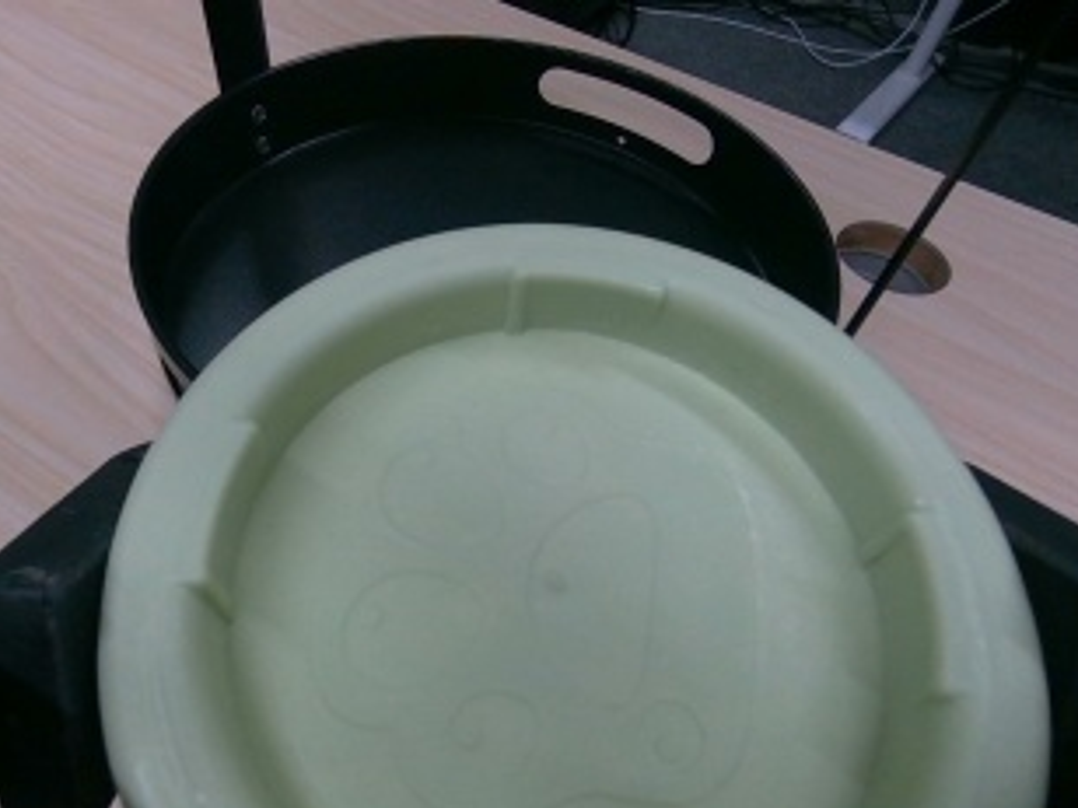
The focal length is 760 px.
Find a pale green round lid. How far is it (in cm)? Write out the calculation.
Location: (565, 578)
Opposite edges: (120, 531), (999, 531)
Size in the image = 999 - 120 = 879 px
Actual size: about 8.1 cm
Distance = focal length * actual size / size in the image = 760 * 8.1 / 879 = 7.0 cm
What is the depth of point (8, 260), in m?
0.30
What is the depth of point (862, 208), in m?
0.36
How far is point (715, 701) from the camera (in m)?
0.07
